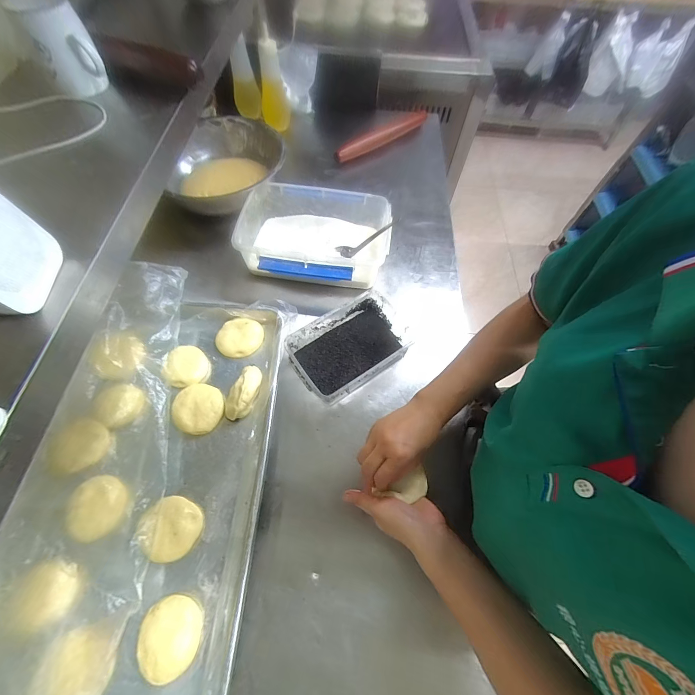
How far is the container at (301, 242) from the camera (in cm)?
67.9
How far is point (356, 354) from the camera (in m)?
0.548
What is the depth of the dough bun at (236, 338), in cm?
61.0
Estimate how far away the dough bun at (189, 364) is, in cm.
57.9
